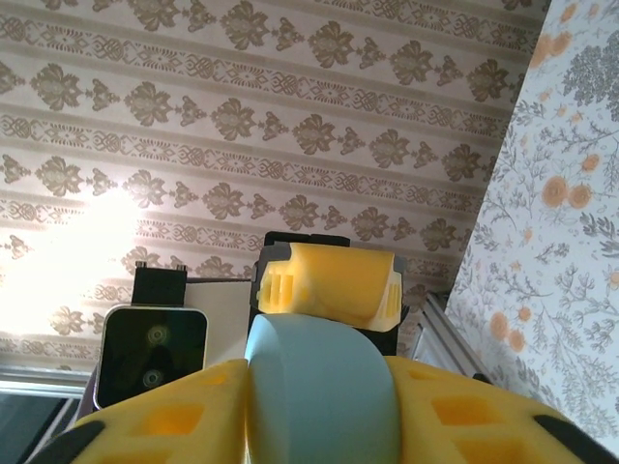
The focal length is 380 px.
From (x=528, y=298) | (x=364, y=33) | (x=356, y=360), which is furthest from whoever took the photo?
(x=364, y=33)

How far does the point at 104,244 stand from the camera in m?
0.679

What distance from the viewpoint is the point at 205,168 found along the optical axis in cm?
64.8

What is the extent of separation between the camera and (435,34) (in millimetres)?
603

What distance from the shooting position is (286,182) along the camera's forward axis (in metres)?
0.669

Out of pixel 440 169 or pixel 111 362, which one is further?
pixel 440 169

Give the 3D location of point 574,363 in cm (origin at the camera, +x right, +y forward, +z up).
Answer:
(28.9, 41.2, -14.6)

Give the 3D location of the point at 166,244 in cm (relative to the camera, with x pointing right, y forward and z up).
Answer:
(-26.6, 69.0, -2.3)

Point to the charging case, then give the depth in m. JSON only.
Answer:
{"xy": [319, 387], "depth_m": 0.071}

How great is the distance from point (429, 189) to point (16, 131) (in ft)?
2.309

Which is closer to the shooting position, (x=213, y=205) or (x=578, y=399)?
(x=578, y=399)

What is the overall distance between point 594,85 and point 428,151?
0.868 ft

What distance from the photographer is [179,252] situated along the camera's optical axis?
697mm

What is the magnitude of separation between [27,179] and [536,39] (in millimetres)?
880

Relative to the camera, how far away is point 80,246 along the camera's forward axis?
677 millimetres

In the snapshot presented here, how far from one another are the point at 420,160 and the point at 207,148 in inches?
14.66

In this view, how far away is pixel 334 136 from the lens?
647 mm

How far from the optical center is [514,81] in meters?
0.639
